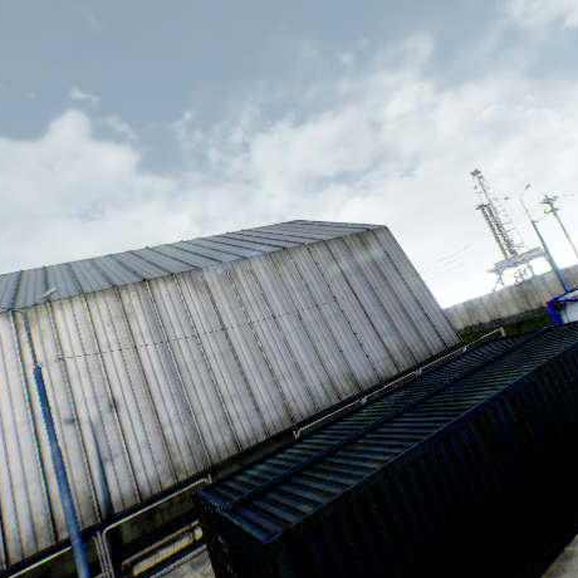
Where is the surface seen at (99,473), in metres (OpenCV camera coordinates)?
(-7.43, 7.22, 16.74)

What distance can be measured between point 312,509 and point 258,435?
13.2 m

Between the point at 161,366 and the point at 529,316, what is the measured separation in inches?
1415

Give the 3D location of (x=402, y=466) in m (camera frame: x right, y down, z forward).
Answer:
(1.98, 3.05, 7.11)

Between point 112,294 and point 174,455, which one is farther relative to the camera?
point 112,294

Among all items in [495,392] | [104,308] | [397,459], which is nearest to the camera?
[397,459]

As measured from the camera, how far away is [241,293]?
74.7 feet

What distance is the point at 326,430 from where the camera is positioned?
472 inches

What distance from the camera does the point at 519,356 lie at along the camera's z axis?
11.6 m

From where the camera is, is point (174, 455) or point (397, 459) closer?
point (397, 459)

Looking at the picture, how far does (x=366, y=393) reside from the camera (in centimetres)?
2216

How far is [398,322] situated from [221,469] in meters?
13.4

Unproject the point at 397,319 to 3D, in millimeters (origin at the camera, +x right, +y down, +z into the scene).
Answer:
(6931, 1891, 25383)

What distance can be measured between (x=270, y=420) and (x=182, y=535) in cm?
574

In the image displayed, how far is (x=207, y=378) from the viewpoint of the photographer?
65.2ft

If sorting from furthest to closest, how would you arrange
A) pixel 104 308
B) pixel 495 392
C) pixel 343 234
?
pixel 343 234, pixel 104 308, pixel 495 392

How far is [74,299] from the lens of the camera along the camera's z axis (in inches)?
776

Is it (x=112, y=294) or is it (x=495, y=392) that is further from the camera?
(x=112, y=294)

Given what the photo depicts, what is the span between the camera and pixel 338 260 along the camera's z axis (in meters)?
26.3

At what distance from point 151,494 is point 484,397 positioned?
13.9 meters

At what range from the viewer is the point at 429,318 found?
85.7 feet

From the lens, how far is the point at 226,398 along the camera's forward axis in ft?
64.6

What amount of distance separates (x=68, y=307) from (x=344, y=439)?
50.7 ft
